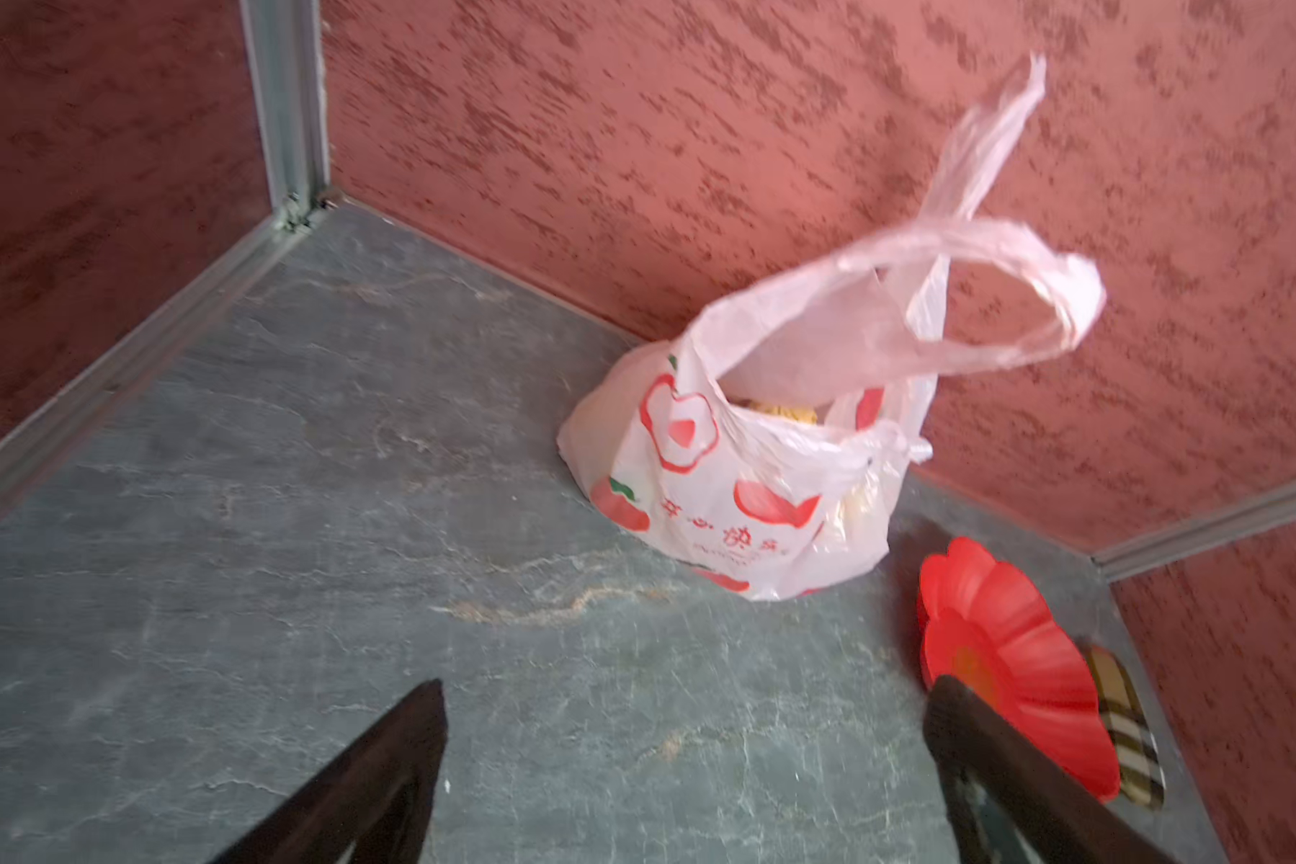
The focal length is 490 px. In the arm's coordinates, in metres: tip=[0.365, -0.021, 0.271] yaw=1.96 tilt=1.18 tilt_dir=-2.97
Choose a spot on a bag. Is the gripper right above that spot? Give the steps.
Bag: pixel (748, 486)
Where the gripper would land: (478, 791)
Gap right in the picture ≈ 0.094 m
Gap up in the picture ≈ 0.129 m
Picture right, in the arm's axes = (cos(yaw), sin(yaw)) = (cos(1.96), sin(1.96)) = (-0.379, 0.925)
Picture up, in the arm's axes = (-sin(yaw), cos(yaw)) = (-0.925, -0.379)
Move = gap right * picture right + gap up * picture up = 0.094 * (-0.379, 0.925) + 0.129 * (-0.925, -0.379) = (-0.155, 0.038) m
Goal = tip + move = (0.365, -0.021) + (-0.155, 0.038) = (0.210, 0.017) m
Distance to move = sqrt((-0.155)^2 + 0.038^2) = 0.160 m
Lined up (within 0.02 m)? 0.160 >= 0.02, so no
